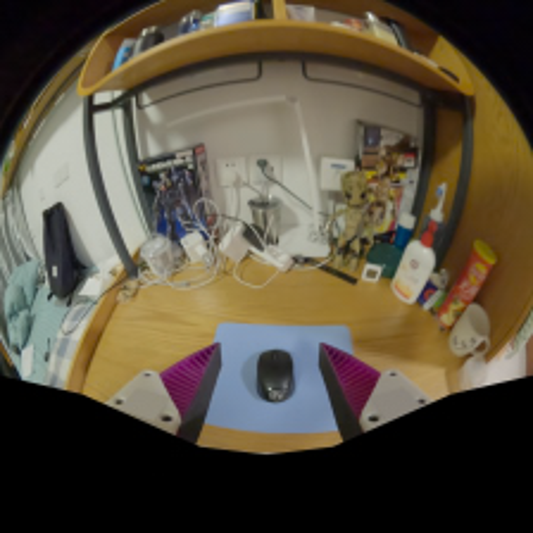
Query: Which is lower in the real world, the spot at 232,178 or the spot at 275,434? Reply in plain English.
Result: Of the spot at 232,178 and the spot at 275,434, the spot at 275,434 is lower.
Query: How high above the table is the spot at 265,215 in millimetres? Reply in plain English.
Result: Measured up from the table, the spot at 265,215 is at 111 mm.
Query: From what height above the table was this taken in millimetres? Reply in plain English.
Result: The camera is 352 mm above the table.
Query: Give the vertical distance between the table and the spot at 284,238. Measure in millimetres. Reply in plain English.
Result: Measured up from the table, the spot at 284,238 is at 21 mm.
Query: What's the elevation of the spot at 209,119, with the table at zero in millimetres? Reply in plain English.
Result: Measured up from the table, the spot at 209,119 is at 374 mm.
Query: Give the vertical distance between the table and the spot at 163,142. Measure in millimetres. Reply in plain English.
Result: The spot at 163,142 is 337 mm above the table.
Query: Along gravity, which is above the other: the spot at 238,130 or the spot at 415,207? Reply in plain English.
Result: Of the spot at 238,130 and the spot at 415,207, the spot at 238,130 is higher.
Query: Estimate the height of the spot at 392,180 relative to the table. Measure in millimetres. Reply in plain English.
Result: The spot at 392,180 is 215 mm above the table.
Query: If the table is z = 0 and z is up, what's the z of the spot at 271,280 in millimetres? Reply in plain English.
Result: Relative to the table, the height of the spot at 271,280 is 0 mm.
